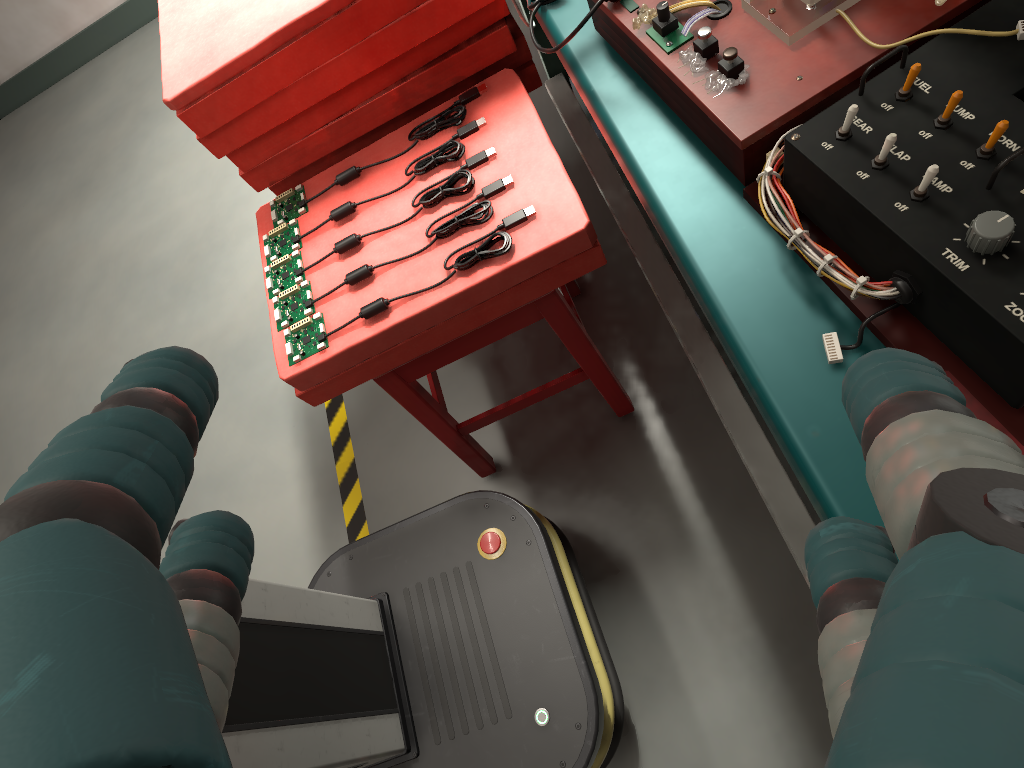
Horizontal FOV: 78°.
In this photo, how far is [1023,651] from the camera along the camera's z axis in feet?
0.164

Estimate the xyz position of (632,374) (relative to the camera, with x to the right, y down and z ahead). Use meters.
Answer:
(0.238, -0.019, 1.258)

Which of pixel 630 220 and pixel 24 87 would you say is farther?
pixel 24 87

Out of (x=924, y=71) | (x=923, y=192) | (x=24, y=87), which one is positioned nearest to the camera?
(x=923, y=192)

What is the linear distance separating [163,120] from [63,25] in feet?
2.611

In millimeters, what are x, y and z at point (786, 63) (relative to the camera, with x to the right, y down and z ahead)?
(187, -218, 433)

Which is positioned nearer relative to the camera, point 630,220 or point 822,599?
point 822,599

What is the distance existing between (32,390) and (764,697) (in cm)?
212.5

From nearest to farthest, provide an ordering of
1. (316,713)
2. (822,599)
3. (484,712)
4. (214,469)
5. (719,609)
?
(822,599)
(316,713)
(484,712)
(719,609)
(214,469)

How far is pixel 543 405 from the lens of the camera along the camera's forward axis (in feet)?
4.267

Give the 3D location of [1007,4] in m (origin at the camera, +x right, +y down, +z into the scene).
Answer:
(0.292, -0.224, 0.375)

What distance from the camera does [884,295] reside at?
1.191 feet

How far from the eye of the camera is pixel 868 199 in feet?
1.175

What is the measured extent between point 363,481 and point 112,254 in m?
1.345

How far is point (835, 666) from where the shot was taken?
0.331ft

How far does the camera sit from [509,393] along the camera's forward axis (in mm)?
1340

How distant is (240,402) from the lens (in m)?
1.604

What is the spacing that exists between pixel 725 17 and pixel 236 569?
0.506 metres

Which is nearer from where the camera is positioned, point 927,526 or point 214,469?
point 927,526

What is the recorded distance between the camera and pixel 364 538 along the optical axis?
104.5 centimetres

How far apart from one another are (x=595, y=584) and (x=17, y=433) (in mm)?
1783

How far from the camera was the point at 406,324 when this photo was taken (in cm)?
79.9

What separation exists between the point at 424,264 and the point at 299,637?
484 mm
